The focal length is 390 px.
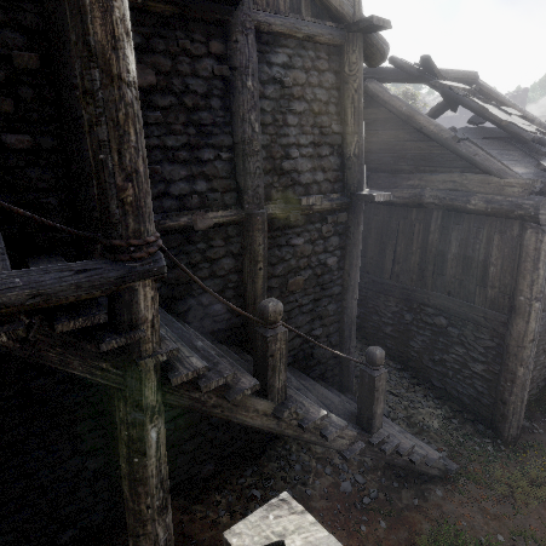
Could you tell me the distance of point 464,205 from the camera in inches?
353

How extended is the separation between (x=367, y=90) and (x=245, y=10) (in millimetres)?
6015

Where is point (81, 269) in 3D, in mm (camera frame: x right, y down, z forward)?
(-1457, -32, 2868)

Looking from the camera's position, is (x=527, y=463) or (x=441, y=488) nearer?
(x=441, y=488)

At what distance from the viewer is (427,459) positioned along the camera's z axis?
287 inches

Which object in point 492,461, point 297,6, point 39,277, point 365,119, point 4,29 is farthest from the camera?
point 365,119

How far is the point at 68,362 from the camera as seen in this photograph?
9.82ft

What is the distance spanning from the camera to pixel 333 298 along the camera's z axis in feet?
26.8

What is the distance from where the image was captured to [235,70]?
217 inches

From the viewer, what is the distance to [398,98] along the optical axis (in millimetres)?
9971

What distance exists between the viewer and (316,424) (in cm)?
483

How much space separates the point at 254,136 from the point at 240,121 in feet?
1.03

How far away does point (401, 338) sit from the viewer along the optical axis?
35.4 ft

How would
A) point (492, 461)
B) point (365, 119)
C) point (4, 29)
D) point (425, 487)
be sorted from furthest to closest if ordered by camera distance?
point (365, 119) > point (492, 461) > point (425, 487) > point (4, 29)

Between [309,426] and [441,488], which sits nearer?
[309,426]

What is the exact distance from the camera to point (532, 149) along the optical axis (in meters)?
9.60

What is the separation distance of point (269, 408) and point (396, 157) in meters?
8.26

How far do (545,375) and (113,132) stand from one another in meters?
11.3

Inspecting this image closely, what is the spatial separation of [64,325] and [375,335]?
982cm

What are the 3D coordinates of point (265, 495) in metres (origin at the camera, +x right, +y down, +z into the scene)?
(-0.15, 3.88, 7.00)

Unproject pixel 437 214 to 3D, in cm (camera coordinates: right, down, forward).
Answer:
(396, -143, 954)

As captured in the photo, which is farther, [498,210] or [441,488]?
[498,210]

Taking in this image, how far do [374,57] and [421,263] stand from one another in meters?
5.08
